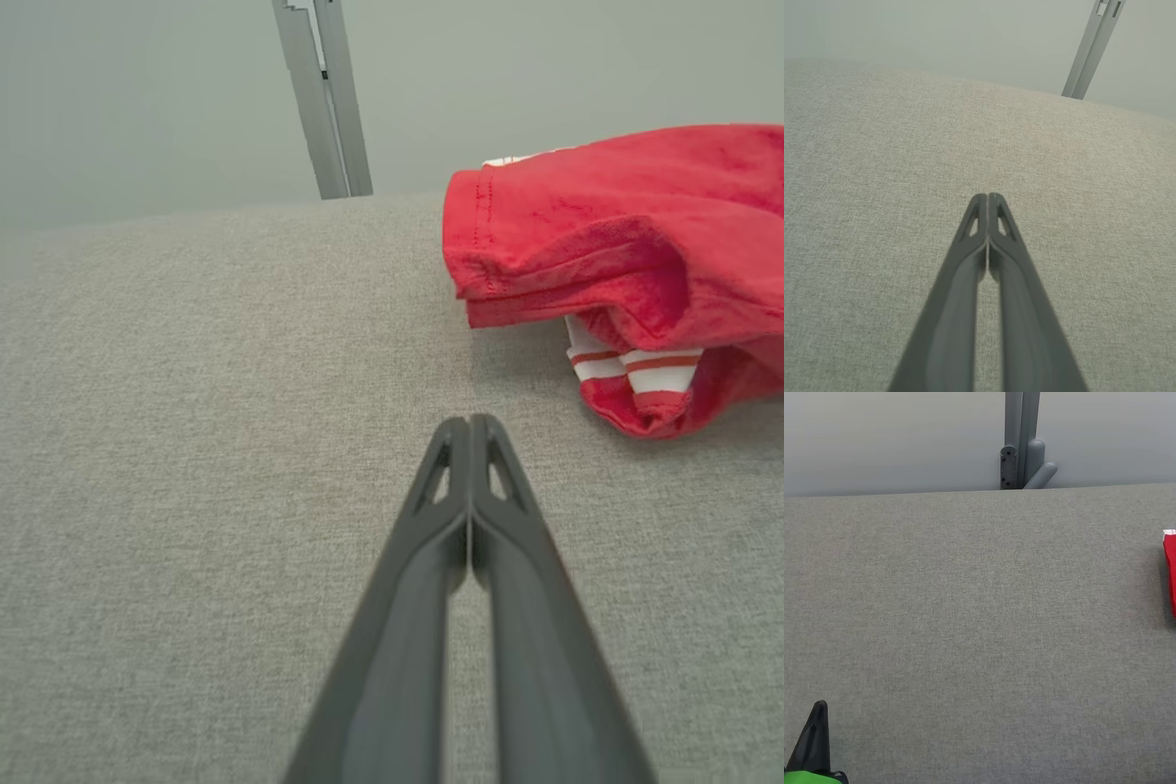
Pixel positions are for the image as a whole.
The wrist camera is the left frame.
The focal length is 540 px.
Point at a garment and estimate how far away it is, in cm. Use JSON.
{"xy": [732, 262], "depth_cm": 15.8}
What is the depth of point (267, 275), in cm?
31.3
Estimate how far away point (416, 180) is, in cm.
73.3
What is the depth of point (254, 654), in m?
0.16
